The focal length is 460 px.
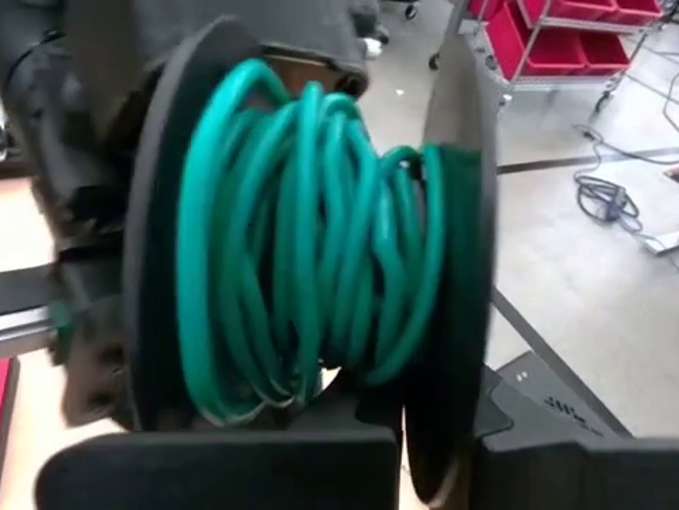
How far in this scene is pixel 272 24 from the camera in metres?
0.093

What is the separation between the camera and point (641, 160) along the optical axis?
2820 mm

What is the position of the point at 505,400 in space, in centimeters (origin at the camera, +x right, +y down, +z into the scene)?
(2.4, 2.1, 6.6)

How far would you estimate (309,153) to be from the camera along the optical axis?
0.076 meters

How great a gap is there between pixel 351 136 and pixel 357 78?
0.115 feet

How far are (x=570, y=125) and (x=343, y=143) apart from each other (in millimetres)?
3411

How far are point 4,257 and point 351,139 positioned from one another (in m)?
0.413

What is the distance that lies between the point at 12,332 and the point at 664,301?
7.201 feet

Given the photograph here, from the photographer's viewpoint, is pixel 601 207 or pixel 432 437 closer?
pixel 432 437

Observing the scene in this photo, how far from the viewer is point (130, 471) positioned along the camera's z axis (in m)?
0.036

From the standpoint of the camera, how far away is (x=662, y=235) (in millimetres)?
2141

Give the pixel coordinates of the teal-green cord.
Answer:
(297, 241)

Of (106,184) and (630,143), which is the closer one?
(106,184)

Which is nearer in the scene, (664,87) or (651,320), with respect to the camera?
(651,320)

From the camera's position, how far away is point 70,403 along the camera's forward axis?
112 mm

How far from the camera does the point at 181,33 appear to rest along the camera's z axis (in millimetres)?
91

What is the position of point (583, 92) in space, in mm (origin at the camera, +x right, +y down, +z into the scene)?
(1950, -1294, 3541)

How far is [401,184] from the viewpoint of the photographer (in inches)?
3.17
